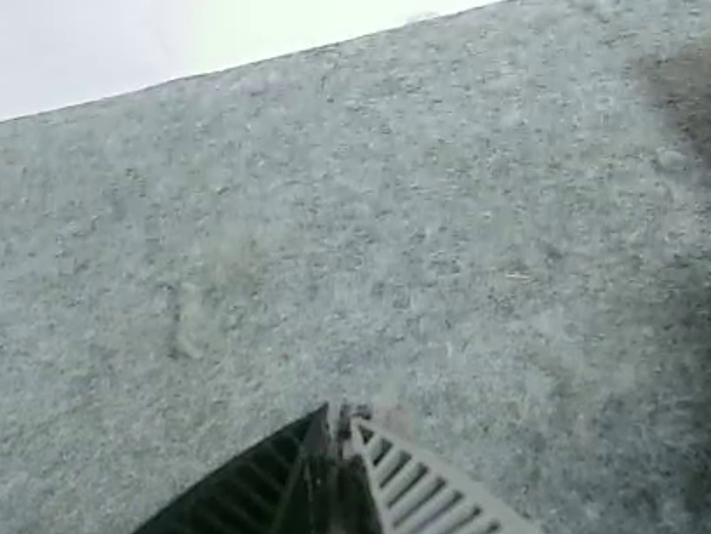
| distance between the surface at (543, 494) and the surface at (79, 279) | 9 inches |
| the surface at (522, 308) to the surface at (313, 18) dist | 10 inches |
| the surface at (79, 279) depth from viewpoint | 14 inches |
